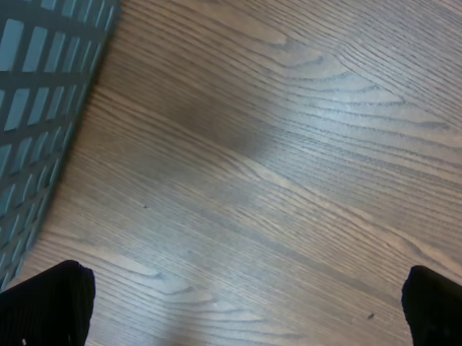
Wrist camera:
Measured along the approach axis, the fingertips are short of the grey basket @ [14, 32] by 10.1 centimetres.
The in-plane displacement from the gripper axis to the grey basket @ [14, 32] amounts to 11.3 centimetres to the left and 6.0 centimetres up.
